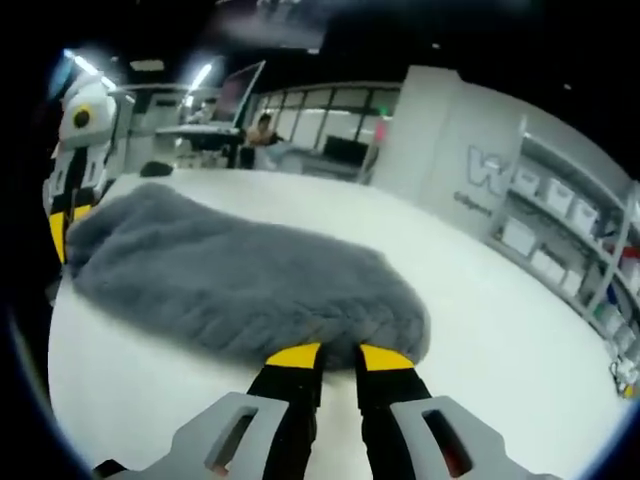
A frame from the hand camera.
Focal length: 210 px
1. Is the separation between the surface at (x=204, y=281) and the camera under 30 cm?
Yep
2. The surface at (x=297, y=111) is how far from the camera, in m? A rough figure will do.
Maybe 4.62 m.
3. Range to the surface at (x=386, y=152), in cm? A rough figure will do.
Roughly 262 cm.
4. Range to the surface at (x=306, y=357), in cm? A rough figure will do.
Roughly 9 cm from the viewpoint.
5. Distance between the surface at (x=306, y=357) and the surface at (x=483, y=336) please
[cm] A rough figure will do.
Close to 23 cm.
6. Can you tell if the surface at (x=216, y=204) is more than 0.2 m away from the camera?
Yep
